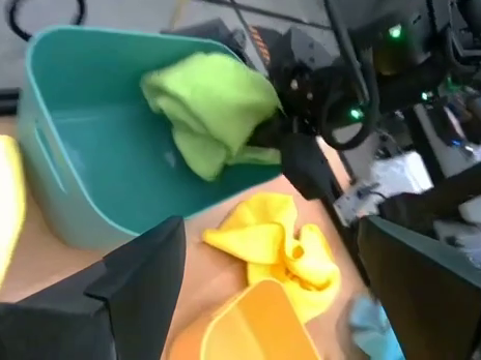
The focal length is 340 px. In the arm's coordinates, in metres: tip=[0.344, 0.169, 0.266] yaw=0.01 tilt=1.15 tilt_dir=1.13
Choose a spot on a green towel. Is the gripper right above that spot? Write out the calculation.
Green towel: at (210, 107)
Spot straight below the gripper: (21, 340)
Error right in the image ≈ 0.066 m
Error up in the image ≈ 0.211 m
Image right, in the arm's axes = (cos(yaw), sin(yaw)) = (cos(0.01), sin(0.01)) = (1.000, 0.010)
Image up, in the arm's axes = (-sin(yaw), cos(yaw)) = (-0.010, 1.000)
Move = error right * image right + error up * image up = 0.066 * (1.000, 0.010) + 0.211 * (-0.010, 1.000) = (0.064, 0.212) m
New position = tip + move = (0.344, 0.169) + (0.064, 0.212) = (0.408, 0.381) m
Length of the move = sqrt(0.064^2 + 0.212^2) = 0.221 m
Lined up (within 0.02 m)? 0.221 >= 0.02, so no
